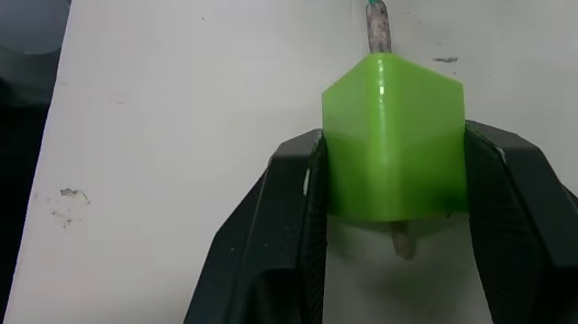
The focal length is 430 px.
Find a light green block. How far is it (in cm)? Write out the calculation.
Location: (393, 112)
Edges: (391, 54), (397, 220)
Apparent span = √((397 - 391)² + (220 - 54)²) = 166 px
Physical span ≈ 3.0 cm
Distance from the camera = focal length · physical span / apparent span = 430 · 3.0 / 166 = 7.8 cm
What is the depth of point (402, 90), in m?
0.082
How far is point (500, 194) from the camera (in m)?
0.071
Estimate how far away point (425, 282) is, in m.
0.091
